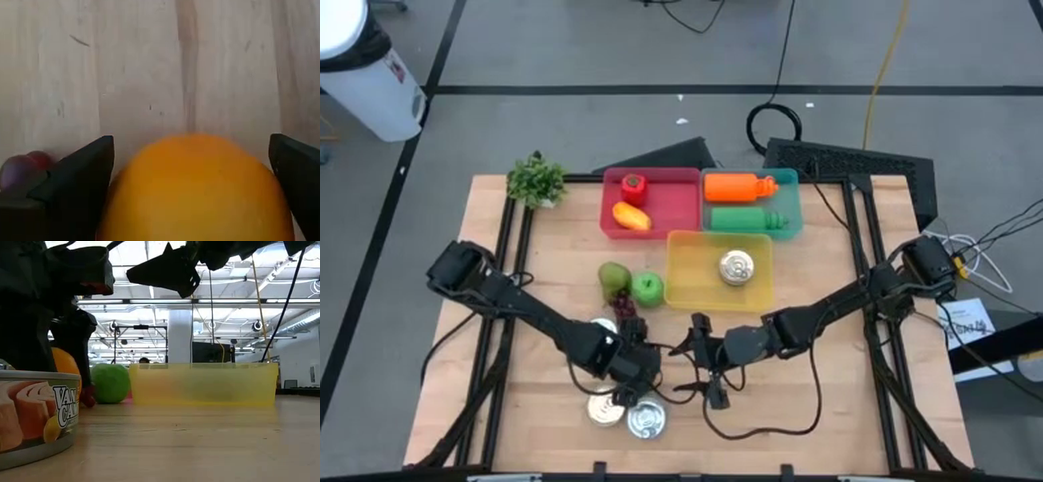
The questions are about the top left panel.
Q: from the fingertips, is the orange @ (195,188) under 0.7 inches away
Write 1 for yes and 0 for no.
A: 0
